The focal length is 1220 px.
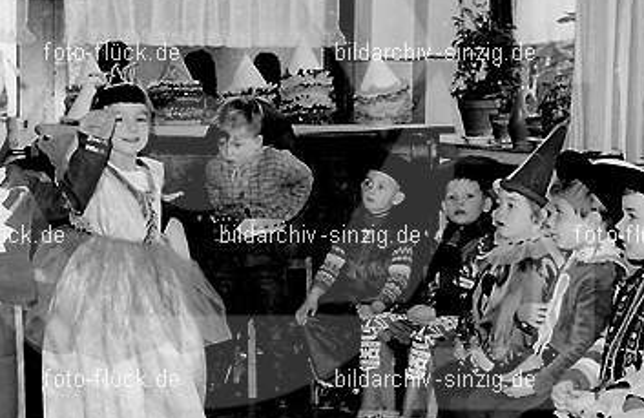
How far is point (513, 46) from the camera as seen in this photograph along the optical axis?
20.0 ft

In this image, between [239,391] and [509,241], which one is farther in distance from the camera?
[239,391]

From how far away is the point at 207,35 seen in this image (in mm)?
6554

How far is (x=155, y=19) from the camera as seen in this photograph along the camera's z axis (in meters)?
6.47

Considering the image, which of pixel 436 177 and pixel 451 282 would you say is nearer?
pixel 451 282

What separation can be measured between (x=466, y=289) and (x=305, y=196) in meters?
1.01

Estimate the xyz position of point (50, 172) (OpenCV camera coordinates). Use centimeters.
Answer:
(-108, -15, 478)

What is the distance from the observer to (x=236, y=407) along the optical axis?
207 inches

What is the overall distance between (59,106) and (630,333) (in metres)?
4.07

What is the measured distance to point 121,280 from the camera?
402 centimetres

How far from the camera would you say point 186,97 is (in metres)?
6.30

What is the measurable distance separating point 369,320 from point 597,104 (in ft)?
3.86

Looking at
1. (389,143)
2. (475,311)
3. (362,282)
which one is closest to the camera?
(475,311)

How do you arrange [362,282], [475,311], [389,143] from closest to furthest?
[475,311], [362,282], [389,143]

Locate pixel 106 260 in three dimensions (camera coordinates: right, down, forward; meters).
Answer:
(-0.72, 0.17, 4.04)

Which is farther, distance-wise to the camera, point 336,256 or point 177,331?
point 336,256

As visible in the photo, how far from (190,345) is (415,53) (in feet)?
10.2

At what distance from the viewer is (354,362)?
16.5ft

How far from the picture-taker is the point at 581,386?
310 cm

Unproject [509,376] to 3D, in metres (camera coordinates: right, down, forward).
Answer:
(0.53, 0.48, 3.53)

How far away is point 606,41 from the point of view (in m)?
4.55

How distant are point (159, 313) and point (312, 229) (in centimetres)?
141

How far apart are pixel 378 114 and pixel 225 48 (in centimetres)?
92
